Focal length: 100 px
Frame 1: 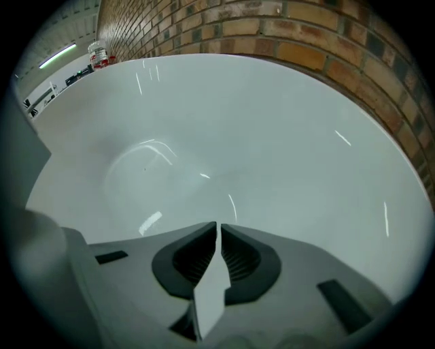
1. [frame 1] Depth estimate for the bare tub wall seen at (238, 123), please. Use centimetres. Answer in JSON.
{"value_cm": 24.6}
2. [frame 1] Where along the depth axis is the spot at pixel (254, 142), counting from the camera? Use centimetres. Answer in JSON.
{"value_cm": 24.5}
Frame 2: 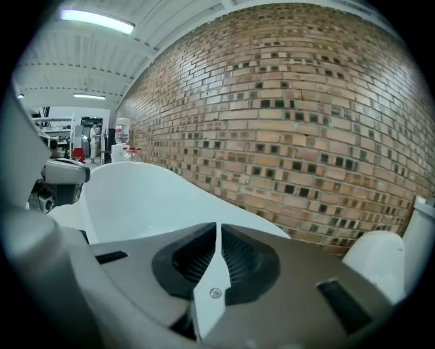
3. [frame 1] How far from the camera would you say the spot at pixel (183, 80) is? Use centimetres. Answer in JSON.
{"value_cm": 25.0}
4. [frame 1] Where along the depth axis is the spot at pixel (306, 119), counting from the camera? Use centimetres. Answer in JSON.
{"value_cm": 15.4}
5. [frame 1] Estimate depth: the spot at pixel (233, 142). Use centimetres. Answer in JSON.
{"value_cm": 27.2}
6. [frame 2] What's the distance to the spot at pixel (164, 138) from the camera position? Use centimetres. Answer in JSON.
{"value_cm": 90.5}
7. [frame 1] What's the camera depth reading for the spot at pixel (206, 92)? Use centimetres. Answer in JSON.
{"value_cm": 24.5}
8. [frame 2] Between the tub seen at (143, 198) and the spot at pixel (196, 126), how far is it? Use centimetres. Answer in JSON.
{"value_cm": 73.2}
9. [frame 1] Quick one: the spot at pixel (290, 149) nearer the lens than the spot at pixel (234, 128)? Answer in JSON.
{"value": true}
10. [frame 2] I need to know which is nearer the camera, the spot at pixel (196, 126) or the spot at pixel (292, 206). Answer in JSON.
{"value": "spot at pixel (292, 206)"}
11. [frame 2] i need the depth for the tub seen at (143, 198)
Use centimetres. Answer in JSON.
{"value_cm": 73.9}
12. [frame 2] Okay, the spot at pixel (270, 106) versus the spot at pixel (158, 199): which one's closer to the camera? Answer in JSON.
{"value": "spot at pixel (270, 106)"}
